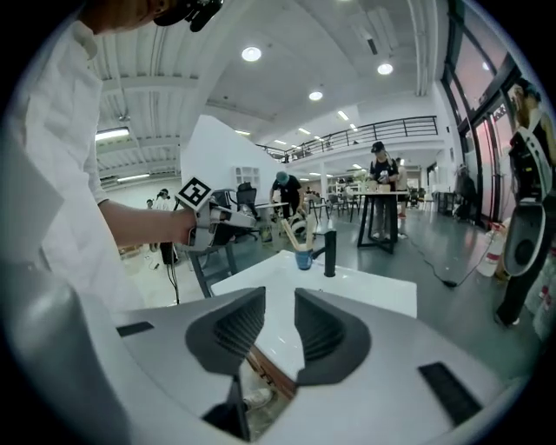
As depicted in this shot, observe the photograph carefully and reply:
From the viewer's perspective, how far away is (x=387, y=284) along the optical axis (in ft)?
1.126

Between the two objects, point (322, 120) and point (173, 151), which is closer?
point (173, 151)

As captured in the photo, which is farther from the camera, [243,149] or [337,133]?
[337,133]

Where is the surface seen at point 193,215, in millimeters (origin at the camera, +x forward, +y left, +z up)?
(257, 191, 20)

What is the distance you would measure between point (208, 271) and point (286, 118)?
8364 mm

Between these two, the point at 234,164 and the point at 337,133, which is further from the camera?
the point at 337,133

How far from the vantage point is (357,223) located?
2814 mm

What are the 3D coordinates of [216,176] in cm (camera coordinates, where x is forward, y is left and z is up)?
(325.8, 173.8, 129.4)

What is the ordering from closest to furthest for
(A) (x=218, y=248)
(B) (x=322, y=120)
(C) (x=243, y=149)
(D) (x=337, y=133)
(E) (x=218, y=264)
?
(A) (x=218, y=248) < (E) (x=218, y=264) < (C) (x=243, y=149) < (D) (x=337, y=133) < (B) (x=322, y=120)

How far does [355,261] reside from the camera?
134.9 cm

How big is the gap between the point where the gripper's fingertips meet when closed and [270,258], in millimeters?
556

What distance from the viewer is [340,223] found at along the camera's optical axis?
2.985m

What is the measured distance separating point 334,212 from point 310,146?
4.389m

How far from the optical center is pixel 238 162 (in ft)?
12.741

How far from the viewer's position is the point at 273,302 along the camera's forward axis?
37.0cm

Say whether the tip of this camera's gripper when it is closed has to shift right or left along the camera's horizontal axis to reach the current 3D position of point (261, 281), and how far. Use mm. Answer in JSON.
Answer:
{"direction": "left", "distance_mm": 64}

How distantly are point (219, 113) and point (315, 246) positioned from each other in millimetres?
8055

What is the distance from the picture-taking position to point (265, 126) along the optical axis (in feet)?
23.703

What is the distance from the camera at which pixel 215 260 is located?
4.692ft

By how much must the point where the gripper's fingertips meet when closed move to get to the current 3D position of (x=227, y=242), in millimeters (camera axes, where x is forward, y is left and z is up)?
(228, 136, 3)

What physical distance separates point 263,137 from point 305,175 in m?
4.003

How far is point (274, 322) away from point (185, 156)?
3.517 m

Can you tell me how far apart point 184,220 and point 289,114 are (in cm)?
840.3

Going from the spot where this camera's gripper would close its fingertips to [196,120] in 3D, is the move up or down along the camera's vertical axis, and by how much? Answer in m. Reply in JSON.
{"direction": "up", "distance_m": 1.914}

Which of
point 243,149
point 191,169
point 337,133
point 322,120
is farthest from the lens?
point 322,120

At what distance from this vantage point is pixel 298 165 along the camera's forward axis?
6.531 metres

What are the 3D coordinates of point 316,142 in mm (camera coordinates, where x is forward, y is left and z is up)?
(6169, -1926, 4314)
